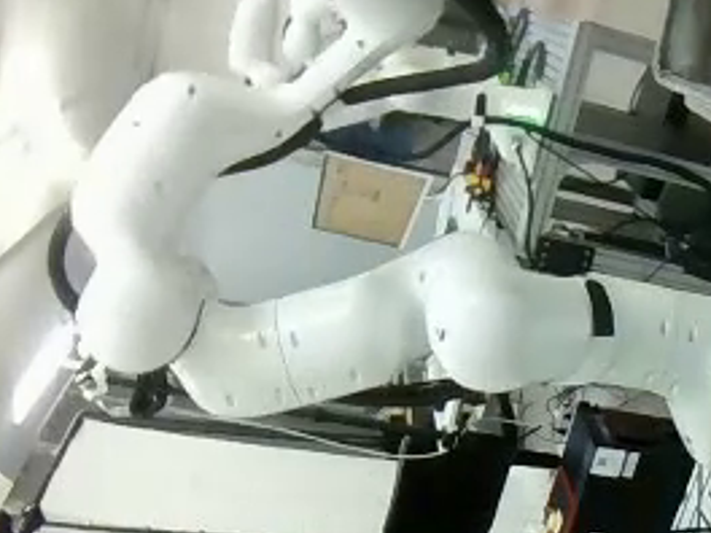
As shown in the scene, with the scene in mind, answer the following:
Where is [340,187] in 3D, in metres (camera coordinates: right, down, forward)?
(-0.060, -0.294, 3.631)

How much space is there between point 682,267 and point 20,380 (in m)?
2.89

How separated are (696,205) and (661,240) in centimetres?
13.0

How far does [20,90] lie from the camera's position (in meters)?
3.70

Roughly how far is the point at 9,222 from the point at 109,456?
1064 mm

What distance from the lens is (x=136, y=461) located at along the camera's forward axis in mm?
4066

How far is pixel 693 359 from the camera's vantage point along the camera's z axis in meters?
0.91

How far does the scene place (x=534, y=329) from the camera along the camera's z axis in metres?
0.88

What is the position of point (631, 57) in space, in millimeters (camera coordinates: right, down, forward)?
(697, -551, 2427)

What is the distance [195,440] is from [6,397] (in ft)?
2.85

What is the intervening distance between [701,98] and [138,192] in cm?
48.1

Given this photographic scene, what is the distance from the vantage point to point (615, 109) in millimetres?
2704

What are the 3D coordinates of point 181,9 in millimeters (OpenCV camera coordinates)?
(-1035, -1482, 5510)

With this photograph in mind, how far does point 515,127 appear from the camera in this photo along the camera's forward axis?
2416 mm

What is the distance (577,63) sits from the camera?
2.23 m

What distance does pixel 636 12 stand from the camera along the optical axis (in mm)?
2717

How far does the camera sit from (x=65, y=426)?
4259 mm
